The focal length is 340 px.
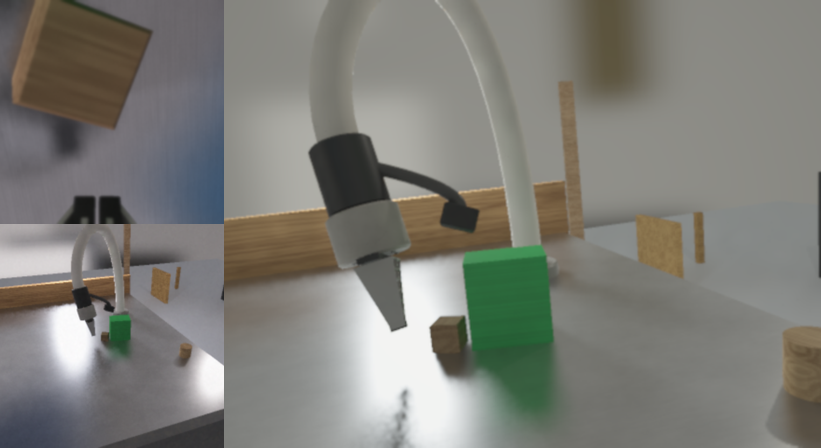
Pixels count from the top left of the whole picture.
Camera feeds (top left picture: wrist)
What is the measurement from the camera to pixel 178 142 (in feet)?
0.471

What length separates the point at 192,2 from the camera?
125 millimetres

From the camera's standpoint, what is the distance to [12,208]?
0.436 ft

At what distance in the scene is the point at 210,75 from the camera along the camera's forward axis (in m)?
0.137

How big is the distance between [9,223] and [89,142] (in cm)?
4.6

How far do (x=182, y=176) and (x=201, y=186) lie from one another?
12 mm

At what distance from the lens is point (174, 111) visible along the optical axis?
13.8 centimetres

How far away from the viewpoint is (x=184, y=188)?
153 mm

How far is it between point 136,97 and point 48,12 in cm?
5.7

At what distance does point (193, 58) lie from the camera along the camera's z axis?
13.3 cm

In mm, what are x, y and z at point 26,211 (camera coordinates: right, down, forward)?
(-34, 40, 135)

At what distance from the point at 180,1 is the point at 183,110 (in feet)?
0.137

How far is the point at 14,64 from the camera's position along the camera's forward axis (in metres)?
0.115

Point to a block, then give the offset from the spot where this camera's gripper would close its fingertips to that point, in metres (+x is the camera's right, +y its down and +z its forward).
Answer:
(78,62), offset (-0.004, -0.046, -0.019)

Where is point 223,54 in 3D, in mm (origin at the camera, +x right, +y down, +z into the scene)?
(43, -22, 136)
